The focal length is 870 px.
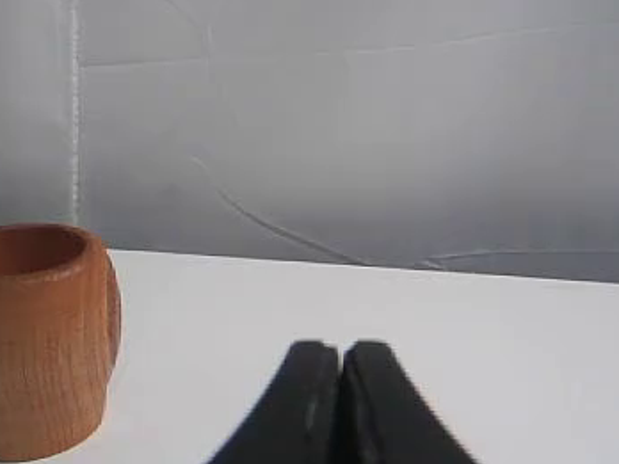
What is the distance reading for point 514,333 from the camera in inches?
24.72

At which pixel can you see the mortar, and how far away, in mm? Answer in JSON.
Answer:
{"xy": [22, 338], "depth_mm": 454}

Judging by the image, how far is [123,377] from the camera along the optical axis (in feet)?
1.88

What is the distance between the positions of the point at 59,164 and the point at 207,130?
0.15 m

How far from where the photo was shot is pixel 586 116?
77.1 centimetres

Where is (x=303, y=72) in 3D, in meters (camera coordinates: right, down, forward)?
(-0.006, -0.146, 0.794)

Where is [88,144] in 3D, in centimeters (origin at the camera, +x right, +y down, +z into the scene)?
(-21.3, -8.4, 84.7)

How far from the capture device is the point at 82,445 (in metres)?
0.50

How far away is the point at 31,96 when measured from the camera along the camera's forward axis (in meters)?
0.82

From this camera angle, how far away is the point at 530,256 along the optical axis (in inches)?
32.69

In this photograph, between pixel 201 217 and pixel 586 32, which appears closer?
pixel 586 32

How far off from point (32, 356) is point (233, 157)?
405 millimetres

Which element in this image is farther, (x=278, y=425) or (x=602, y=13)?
(x=602, y=13)

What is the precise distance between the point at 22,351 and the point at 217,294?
0.24 metres

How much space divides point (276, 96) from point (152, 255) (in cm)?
18.6

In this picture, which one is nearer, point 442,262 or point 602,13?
point 602,13

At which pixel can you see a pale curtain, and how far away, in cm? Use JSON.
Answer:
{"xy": [434, 27], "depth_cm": 76.0}

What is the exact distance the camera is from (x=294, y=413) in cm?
9.4

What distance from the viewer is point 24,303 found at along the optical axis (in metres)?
0.45
